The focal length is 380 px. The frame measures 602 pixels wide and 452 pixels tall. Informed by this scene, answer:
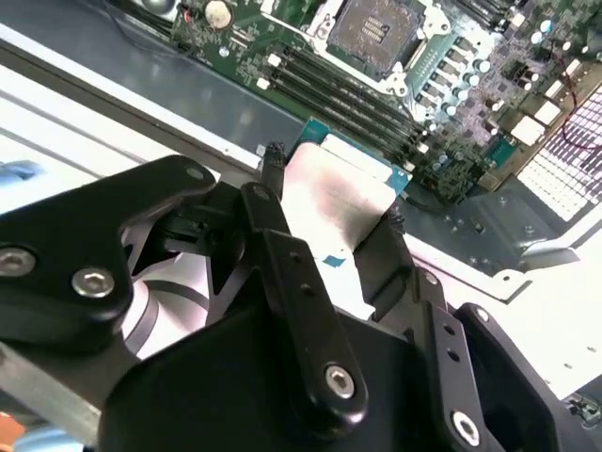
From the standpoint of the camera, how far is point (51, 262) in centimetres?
6.2

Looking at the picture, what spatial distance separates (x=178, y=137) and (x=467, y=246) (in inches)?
8.75

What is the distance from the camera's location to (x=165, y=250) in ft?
0.33

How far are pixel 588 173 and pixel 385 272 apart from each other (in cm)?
20.8

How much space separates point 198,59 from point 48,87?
0.16 meters

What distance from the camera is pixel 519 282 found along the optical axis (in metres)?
0.24

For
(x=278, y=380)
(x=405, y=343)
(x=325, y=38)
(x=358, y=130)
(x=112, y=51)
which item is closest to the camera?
(x=278, y=380)

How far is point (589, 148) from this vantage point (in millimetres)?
260

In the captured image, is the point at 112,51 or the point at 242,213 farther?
the point at 112,51

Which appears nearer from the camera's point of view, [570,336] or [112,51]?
[112,51]

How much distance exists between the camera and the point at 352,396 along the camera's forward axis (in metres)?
0.06

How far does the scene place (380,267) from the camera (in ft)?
0.45

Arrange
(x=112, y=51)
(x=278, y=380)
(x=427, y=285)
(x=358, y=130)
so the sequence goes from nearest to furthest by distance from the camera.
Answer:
1. (x=278, y=380)
2. (x=427, y=285)
3. (x=112, y=51)
4. (x=358, y=130)

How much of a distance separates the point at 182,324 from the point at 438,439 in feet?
0.93

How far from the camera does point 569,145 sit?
279mm

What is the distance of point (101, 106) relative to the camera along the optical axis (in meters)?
0.19

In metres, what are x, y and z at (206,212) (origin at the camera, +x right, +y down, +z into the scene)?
(-0.025, -0.003, 0.102)

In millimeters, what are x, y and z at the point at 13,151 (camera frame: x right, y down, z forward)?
(-300, -77, 387)

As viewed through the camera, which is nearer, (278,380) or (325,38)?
(278,380)

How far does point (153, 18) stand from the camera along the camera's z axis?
1.024 feet

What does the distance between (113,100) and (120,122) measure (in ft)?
0.04

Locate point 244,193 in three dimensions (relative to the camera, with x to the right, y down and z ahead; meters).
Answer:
(-0.016, -0.009, 0.107)

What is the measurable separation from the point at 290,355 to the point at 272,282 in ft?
0.06
